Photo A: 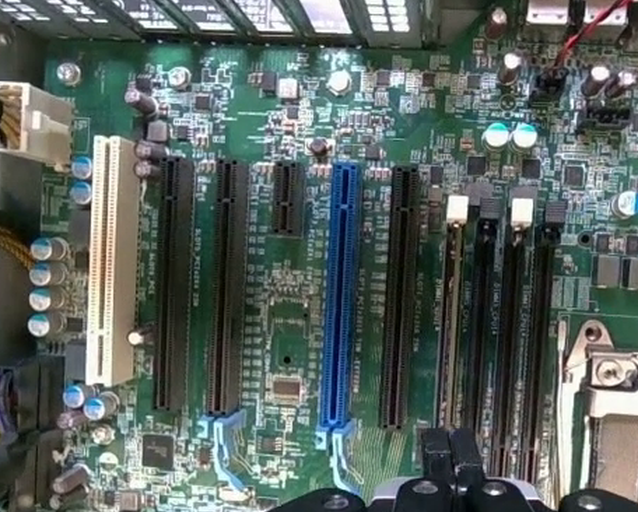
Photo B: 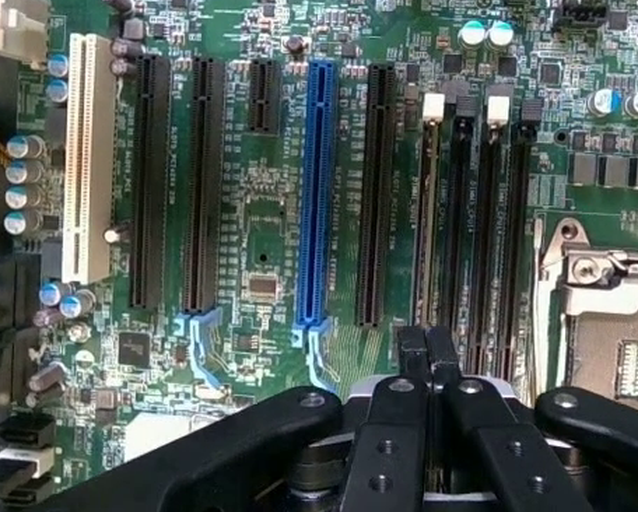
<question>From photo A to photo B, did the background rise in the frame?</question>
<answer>Yes.</answer>
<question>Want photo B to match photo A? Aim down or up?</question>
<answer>Up.</answer>
